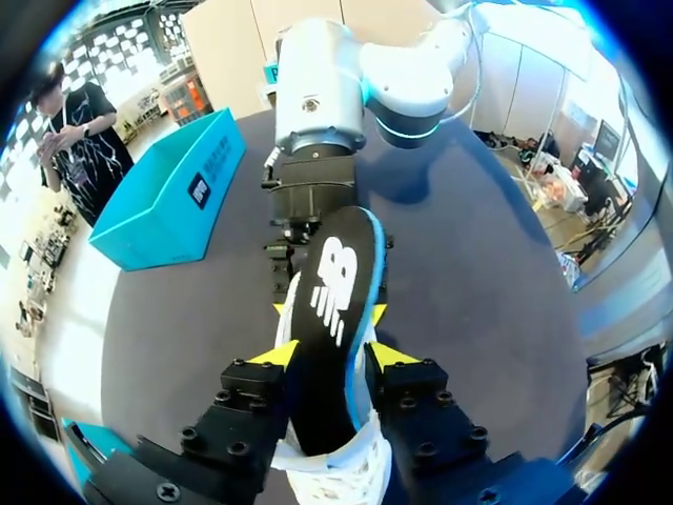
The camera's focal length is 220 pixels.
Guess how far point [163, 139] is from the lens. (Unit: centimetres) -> 43.5
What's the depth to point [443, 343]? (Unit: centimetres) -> 23.1
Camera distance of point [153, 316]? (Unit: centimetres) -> 30.0
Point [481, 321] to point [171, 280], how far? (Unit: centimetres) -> 50.6
